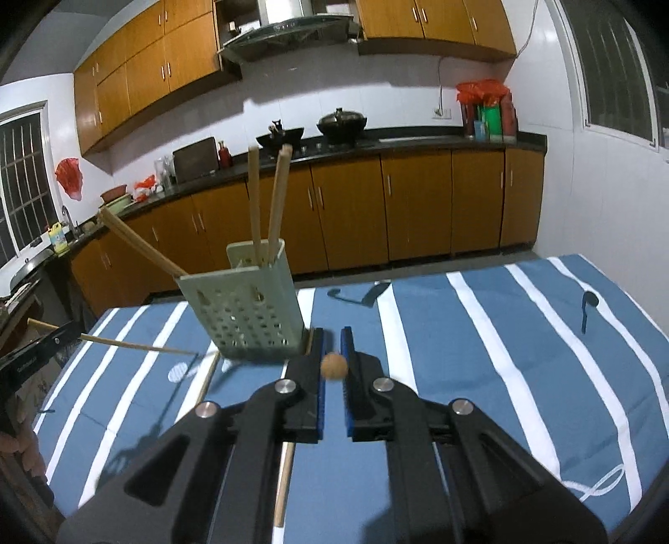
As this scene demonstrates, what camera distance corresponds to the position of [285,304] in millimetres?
275

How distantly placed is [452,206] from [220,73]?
1715 mm

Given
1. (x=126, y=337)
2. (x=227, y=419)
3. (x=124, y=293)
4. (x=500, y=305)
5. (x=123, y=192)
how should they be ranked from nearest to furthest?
(x=227, y=419)
(x=500, y=305)
(x=126, y=337)
(x=124, y=293)
(x=123, y=192)

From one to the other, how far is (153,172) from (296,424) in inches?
99.90

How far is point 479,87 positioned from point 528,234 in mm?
1133

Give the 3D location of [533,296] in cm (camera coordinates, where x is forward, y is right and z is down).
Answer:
(33.1, 33.4, 3.8)

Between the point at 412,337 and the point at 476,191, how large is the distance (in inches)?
53.80

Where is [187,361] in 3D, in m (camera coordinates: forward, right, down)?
(0.329, -0.221, 0.135)

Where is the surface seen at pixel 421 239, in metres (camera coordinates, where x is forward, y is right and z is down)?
(1.494, 0.539, -0.204)

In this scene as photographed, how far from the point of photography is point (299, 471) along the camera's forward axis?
18.8 cm

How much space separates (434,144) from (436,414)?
1455 millimetres

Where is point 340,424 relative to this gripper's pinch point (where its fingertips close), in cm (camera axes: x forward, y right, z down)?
(10.0, 0.7, 11.8)

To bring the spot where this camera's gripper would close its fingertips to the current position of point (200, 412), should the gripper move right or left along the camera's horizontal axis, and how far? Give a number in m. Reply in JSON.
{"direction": "left", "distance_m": 0.039}

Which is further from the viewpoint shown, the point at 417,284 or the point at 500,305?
the point at 417,284

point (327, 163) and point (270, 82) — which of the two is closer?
point (327, 163)

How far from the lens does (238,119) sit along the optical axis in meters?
1.606

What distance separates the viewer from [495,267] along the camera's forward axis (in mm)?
419

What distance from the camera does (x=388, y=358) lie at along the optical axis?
0.298 metres

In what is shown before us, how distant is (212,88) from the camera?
4.694ft

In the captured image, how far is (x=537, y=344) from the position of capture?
0.831 feet

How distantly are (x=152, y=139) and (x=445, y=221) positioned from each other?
244.8cm

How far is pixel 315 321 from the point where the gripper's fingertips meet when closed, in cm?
25.2

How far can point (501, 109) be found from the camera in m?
1.267

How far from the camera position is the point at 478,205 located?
4.444ft

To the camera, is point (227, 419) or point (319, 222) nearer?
point (227, 419)

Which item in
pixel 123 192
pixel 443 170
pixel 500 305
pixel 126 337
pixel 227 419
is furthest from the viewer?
pixel 123 192

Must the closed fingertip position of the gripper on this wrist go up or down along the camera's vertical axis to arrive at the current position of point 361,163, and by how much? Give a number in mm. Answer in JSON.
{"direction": "up", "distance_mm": 616}
